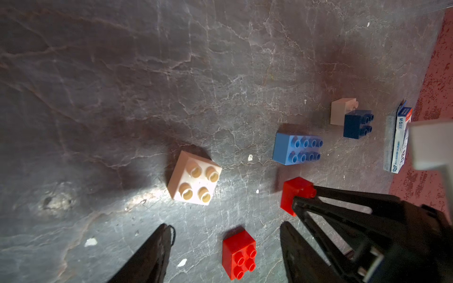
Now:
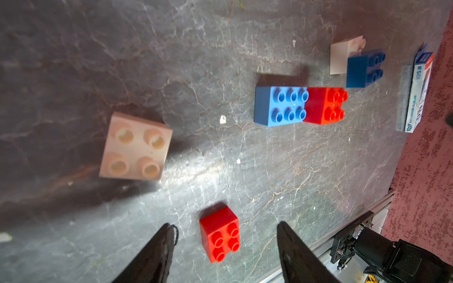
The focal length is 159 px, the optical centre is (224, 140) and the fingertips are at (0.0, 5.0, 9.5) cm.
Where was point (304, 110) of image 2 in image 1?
[312, 153]
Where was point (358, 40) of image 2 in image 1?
[352, 101]
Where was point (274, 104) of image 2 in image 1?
[291, 149]
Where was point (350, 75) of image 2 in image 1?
[346, 127]
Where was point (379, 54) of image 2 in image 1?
[368, 115]
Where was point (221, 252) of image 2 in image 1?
[240, 270]
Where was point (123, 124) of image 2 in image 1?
[194, 163]
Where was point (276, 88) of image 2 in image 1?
[294, 136]
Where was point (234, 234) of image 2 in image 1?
[253, 255]
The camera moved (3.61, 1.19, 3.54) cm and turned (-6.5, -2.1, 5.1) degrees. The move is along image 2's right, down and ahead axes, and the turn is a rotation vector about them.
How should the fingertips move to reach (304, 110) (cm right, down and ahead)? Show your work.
In image 1: (312, 153)
Lens distortion: small, but non-square pixels can throw off triangulation
Depth by eye ≈ 15.2 cm
Right of the camera ≈ 7.6 cm
Down from the camera ≈ -2.7 cm
From the fingertips = (right, down, depth) - fingertips = (7.6, -2.7, 15.2) - (0.0, 5.0, 9.5) = (7.6, -7.7, 5.7) cm
Between the fingers? no
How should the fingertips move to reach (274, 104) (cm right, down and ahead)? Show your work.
In image 1: (291, 149)
Lens distortion: small
With the camera's turn undone = (291, 149) rotated by (6.5, 2.1, -5.1) degrees = (298, 125)
Shift in x = 298 - 274 = 24 px
Pixels from centre = 298 - 224 = 74 px
Depth = (focal length × move right - pixels from centre × move ahead) / shift = (159 × 3.61 - 74 × 3.54) / 24 = (573.99 - 261.96) / 24 = 312.03 / 24 = 13.0 cm
Right of the camera ≈ 4.0 cm
Down from the camera ≈ -2.7 cm
From the fingertips = (right, down, depth) - fingertips = (4.0, -2.7, 13.0) - (0.0, 5.0, 9.5) = (4.0, -7.7, 3.5) cm
Between the fingers? no
